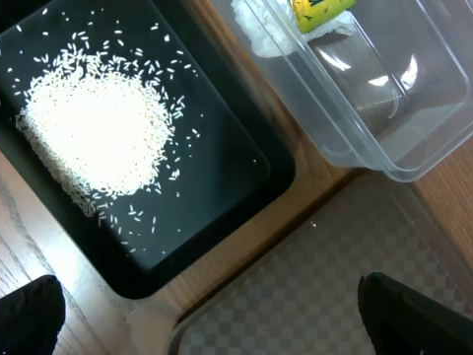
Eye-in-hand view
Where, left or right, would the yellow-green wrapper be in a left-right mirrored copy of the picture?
Left
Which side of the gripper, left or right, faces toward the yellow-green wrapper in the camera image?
Right
